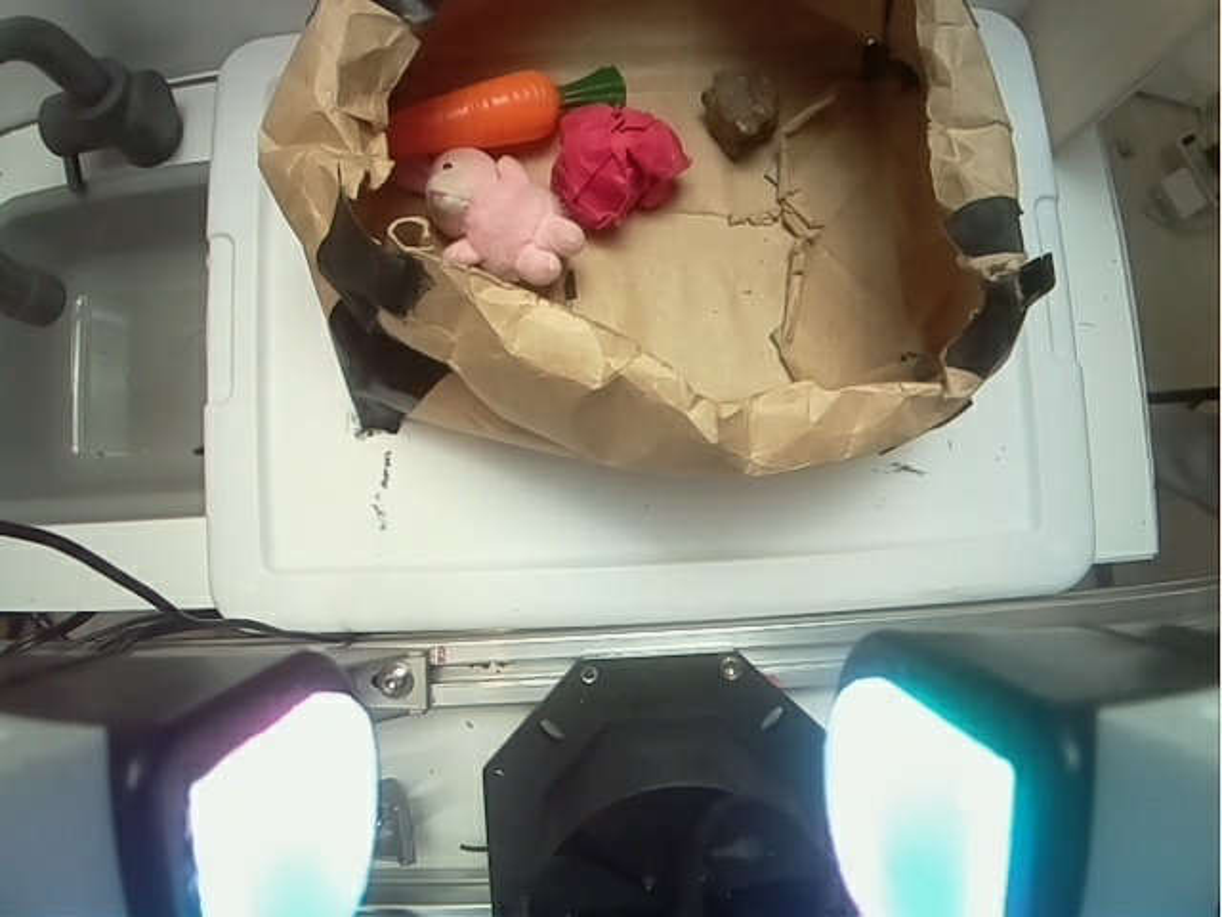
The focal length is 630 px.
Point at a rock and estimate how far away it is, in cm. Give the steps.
Position in the image: (739, 106)
Endpoints: (716, 73), (765, 142)
Span in pixels = √((765 − 716)² + (142 − 73)²) = 85 px
Actual span ≈ 3.8 cm
Depth = focal length × actual span / span in pixels = 630 × 3.8 / 85 = 28.2 cm
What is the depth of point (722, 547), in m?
0.28
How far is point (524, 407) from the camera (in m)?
0.19
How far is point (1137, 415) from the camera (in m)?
0.28
